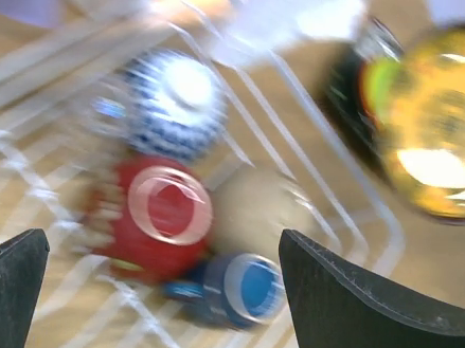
What's the lateral misalignment of the yellow patterned plate at pixel [450, 98] relative to the jaws? Use m. 0.214 metres to the right.
Looking down the gripper's axis, how far ahead of the tips is the yellow patterned plate at pixel [450, 98]? Use m. 0.173 metres.
